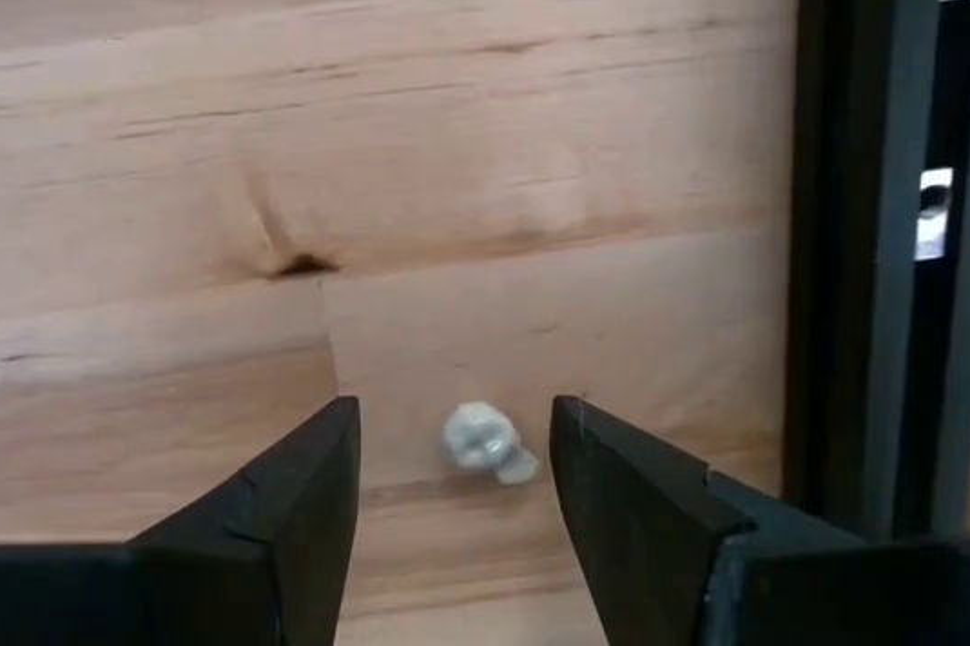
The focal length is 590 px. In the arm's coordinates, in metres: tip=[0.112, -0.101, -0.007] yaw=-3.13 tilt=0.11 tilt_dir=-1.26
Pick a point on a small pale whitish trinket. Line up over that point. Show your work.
Small pale whitish trinket: pixel (486, 443)
Going straight down, the gripper lands at: (463, 406)
Offset right in the image ≈ 0.006 m
Offset up in the image ≈ -0.008 m
Image right, in the arm's axes = (cos(yaw), sin(yaw)) = (cos(-3.13), sin(-3.13)) = (-1.000, -0.012)
Image up, in the arm's axes = (-sin(yaw), cos(yaw)) = (0.012, -1.000)
Move = offset right · image right + offset up · image up = 0.006 · (-1.000, -0.012) + (-0.008) · (0.012, -1.000) = (-0.006, 0.008) m
Goal = tip + move = (0.112, -0.101) + (-0.006, 0.008) = (0.106, -0.093) m
Distance to move = √((-0.006)² + 0.008²) = 0.010 m
Already lined up (within 0.02 m)? 0.010 < 0.02, so yes
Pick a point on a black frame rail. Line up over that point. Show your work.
Black frame rail: pixel (851, 265)
Going straight down, the gripper lands at: (463, 406)
Offset right in the image ≈ 0.065 m
Offset up in the image ≈ 0.030 m
Image right, in the arm's axes = (cos(yaw), sin(yaw)) = (cos(-3.13), sin(-3.13)) = (-1.000, -0.012)
Image up, in the arm's axes = (-sin(yaw), cos(yaw)) = (0.012, -1.000)
Move = offset right · image right + offset up · image up = 0.065 · (-1.000, -0.012) + 0.030 · (0.012, -1.000) = (-0.065, -0.031) m
Goal = tip + move = (0.112, -0.101) + (-0.065, -0.031) = (0.047, -0.132) m
Distance to move = √((-0.065)² + (-0.031)²) = 0.072 m
Already lined up (within 0.02 m)? 0.072 ≥ 0.02, so no
